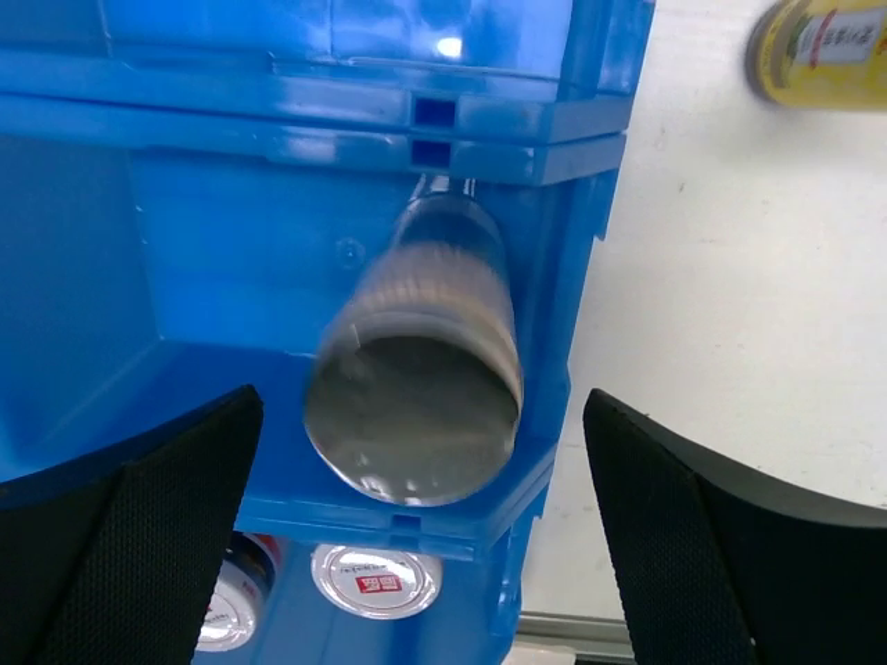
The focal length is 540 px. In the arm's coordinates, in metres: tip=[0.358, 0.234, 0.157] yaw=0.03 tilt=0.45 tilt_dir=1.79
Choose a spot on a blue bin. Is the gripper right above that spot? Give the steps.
Blue bin: at (167, 236)
Where the gripper would land: (420, 401)
Error right in the image ≈ -0.153 m
Error up in the image ≈ 0.005 m
Image right, in the arm's axes = (cos(yaw), sin(yaw)) = (cos(0.03), sin(0.03)) = (1.000, 0.030)
Image up, in the arm's axes = (-sin(yaw), cos(yaw)) = (-0.030, 1.000)
Move = error right · image right + error up · image up = -0.153 · (1.000, 0.030) + 0.005 · (-0.030, 1.000) = (-0.153, 0.000) m
New position = tip + move = (0.358, 0.234) + (-0.153, 0.000) = (0.205, 0.234) m
Distance to move = √((-0.153)² + 0.000²) = 0.153 m
Lined up (within 0.02 m)? 0.153 ≥ 0.02, so no
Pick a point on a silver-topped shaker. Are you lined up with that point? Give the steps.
Silver-topped shaker: at (416, 369)
Where the gripper would land: (420, 401)
Error right in the image ≈ -0.001 m
Error up in the image ≈ 0.015 m
Image right, in the arm's axes = (cos(yaw), sin(yaw)) = (cos(0.03), sin(0.03)) = (1.000, 0.030)
Image up, in the arm's axes = (-sin(yaw), cos(yaw)) = (-0.030, 1.000)
Move = error right · image right + error up · image up = -0.001 · (1.000, 0.030) + 0.015 · (-0.030, 1.000) = (-0.001, 0.015) m
New position = tip + move = (0.358, 0.234) + (-0.001, 0.015) = (0.357, 0.249) m
Distance to move = √((-0.001)² + 0.015²) = 0.015 m
Lined up (within 0.02 m)? 0.015 < 0.02, so yes
